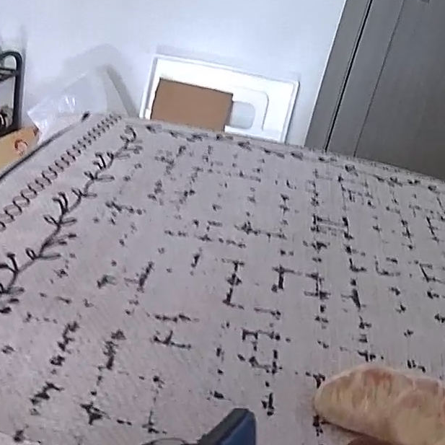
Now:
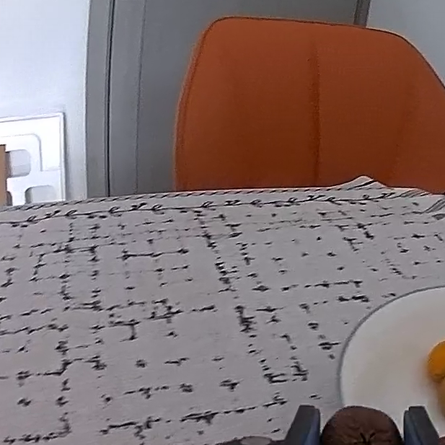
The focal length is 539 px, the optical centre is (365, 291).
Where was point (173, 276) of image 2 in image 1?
out of view
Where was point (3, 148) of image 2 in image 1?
[230, 96]
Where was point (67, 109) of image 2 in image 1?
[302, 80]
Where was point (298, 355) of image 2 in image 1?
out of view
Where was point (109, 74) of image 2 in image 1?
[352, 60]
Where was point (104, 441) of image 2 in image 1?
out of view
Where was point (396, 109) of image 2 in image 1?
out of view
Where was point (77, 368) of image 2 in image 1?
out of view
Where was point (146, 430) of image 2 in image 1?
out of view
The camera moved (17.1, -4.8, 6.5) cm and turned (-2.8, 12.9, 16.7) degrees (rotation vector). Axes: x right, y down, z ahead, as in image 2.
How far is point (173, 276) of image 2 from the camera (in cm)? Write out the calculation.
In image 1: out of view, so can't triangulate
Depth by eye ≈ 34.6 cm
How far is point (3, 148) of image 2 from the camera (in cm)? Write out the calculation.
In image 1: (230, 96)
Lens distortion: too large to triangulate
Depth by eye ≈ 126.5 cm
